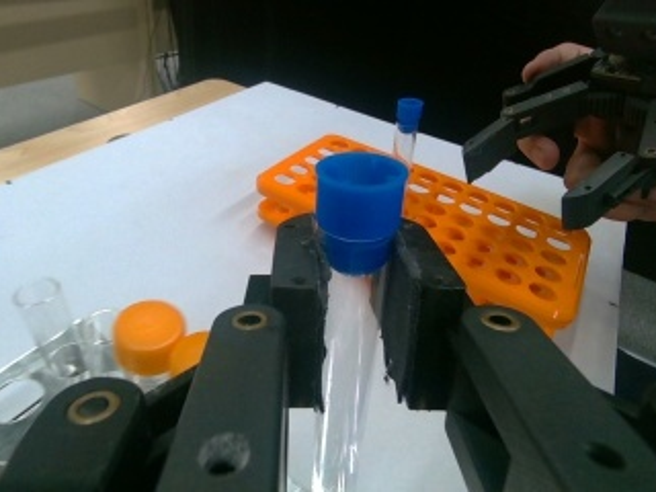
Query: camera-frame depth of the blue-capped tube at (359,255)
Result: 3.7 inches.
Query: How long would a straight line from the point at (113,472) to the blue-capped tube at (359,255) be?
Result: It's about 2.4 inches.
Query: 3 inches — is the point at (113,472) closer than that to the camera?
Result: yes
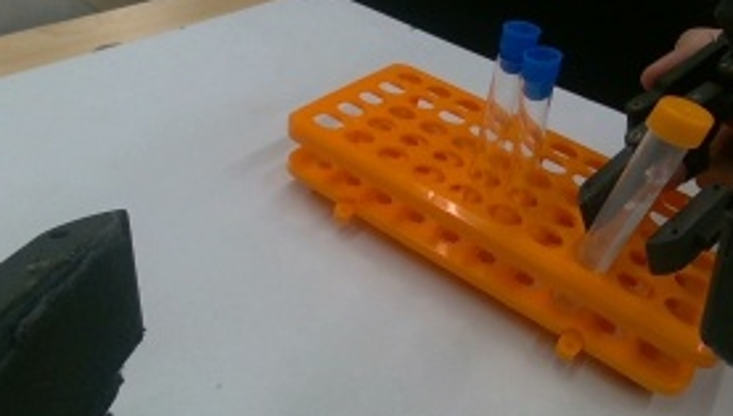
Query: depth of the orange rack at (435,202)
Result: 11.3 inches.
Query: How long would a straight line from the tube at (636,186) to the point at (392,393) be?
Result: It's about 5.3 inches.
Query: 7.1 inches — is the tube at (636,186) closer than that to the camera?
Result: no
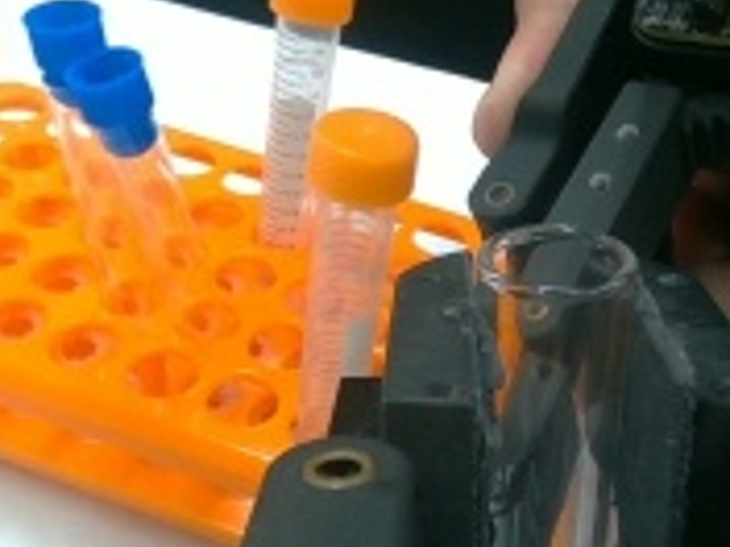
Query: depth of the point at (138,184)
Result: 8.4 inches.
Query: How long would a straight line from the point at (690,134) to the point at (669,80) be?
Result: It's about 0.4 inches.
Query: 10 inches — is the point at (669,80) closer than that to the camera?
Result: yes
